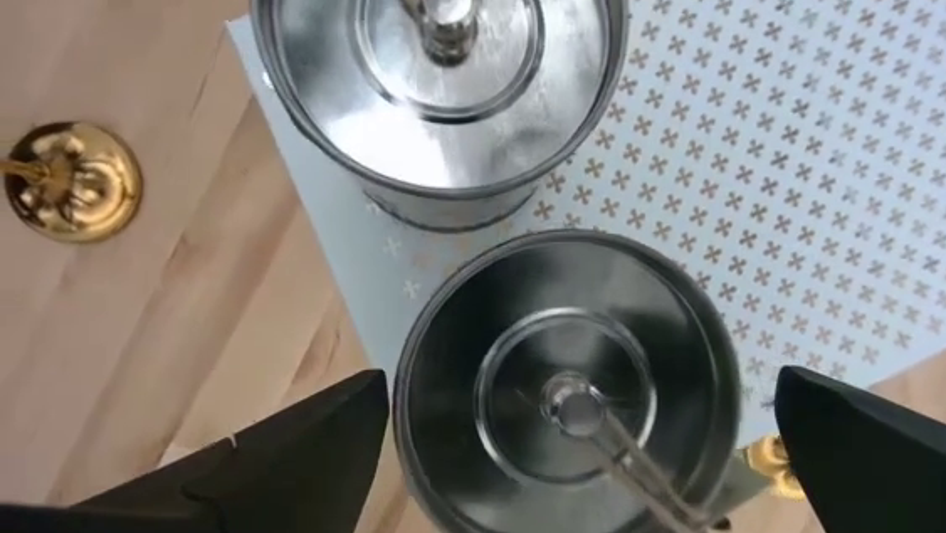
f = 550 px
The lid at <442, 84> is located 0.071 m from the end effector's fingertips.
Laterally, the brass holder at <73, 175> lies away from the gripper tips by 0.260 m to the left.
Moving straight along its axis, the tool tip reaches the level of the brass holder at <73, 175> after 0.202 m.
